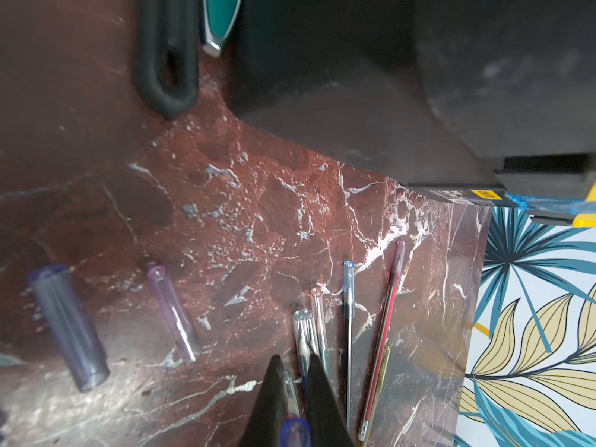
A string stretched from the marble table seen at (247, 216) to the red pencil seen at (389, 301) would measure 20.2 centimetres.
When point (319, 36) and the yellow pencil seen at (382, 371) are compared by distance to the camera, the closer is point (319, 36).
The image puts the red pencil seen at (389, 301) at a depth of 27.7 centimetres.
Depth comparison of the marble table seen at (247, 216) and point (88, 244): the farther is the marble table seen at (247, 216).
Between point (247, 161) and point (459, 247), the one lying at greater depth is point (459, 247).
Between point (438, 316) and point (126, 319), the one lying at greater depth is point (438, 316).
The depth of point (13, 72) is 7.9 centimetres.
